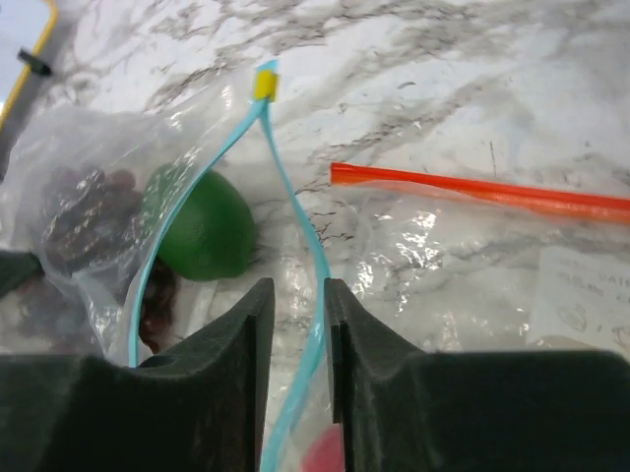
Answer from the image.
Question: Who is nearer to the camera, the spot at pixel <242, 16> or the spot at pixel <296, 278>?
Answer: The spot at pixel <296, 278>

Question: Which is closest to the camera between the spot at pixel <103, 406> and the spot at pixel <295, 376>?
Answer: The spot at pixel <103, 406>

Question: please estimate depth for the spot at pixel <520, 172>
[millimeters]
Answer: 214mm

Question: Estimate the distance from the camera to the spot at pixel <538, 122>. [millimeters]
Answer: 216mm

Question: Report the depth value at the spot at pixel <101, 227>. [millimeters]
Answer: 222mm

